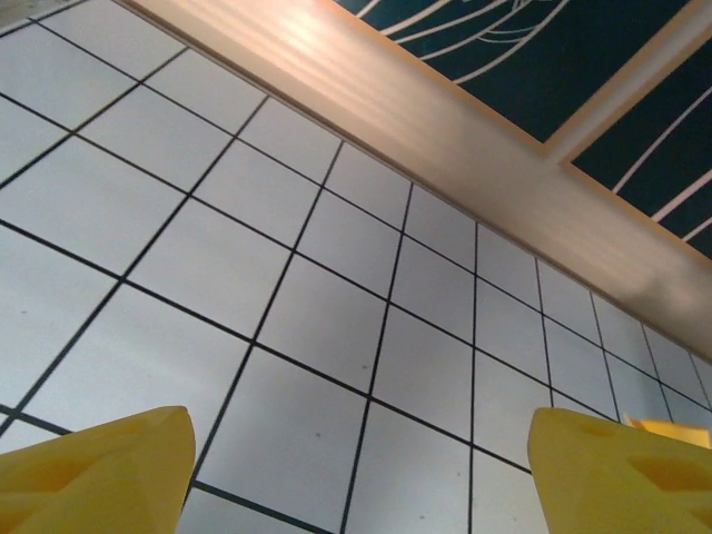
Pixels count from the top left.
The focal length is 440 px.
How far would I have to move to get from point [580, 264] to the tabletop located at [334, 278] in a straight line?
407 mm
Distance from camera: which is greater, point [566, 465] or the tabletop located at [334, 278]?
the tabletop located at [334, 278]
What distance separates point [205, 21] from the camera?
497 mm
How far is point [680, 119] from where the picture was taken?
474 mm
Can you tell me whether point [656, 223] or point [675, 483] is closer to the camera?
point [675, 483]
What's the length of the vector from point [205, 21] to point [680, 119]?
539 mm
